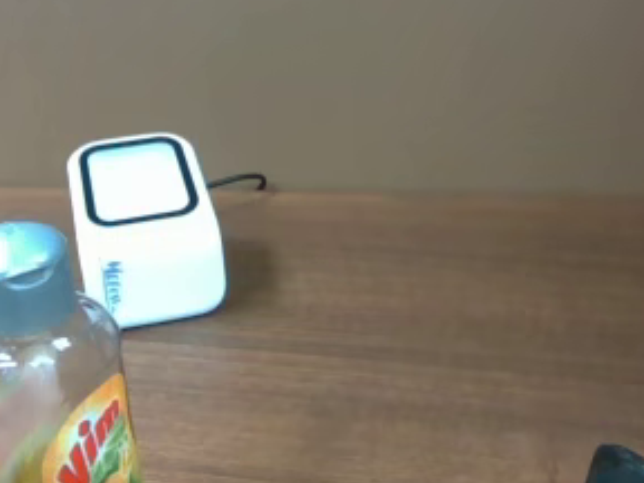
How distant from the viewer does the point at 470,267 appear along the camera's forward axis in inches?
20.60

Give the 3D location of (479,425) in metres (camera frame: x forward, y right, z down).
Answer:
(0.380, 0.078, 0.092)

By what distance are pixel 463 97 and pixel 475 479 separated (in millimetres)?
334

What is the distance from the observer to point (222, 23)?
576 millimetres

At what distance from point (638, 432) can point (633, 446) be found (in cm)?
1.0

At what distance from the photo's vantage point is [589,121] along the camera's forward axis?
1.949ft

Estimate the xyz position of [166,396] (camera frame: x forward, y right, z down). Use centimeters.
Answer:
(39.9, -8.7, 8.6)

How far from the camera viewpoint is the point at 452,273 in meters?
0.51

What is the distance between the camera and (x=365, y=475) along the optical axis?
1.147ft

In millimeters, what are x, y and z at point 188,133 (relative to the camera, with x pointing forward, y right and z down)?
(625, -117, -95)

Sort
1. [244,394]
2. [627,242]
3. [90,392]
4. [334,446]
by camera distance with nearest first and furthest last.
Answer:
[90,392] < [334,446] < [244,394] < [627,242]

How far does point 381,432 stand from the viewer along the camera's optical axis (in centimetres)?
37.6

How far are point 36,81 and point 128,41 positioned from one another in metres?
0.10

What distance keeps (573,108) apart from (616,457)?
53.6cm

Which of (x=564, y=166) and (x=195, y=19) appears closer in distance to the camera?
(x=195, y=19)

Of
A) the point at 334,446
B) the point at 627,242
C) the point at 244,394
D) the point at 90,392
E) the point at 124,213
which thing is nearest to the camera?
the point at 90,392

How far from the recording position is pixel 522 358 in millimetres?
430

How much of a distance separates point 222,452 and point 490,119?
14.30 inches

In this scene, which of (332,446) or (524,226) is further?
(524,226)

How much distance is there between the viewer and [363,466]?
0.36 metres

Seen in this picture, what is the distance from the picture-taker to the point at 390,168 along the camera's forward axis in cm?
62.7

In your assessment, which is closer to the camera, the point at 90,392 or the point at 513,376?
the point at 90,392

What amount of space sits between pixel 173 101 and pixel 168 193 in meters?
0.17
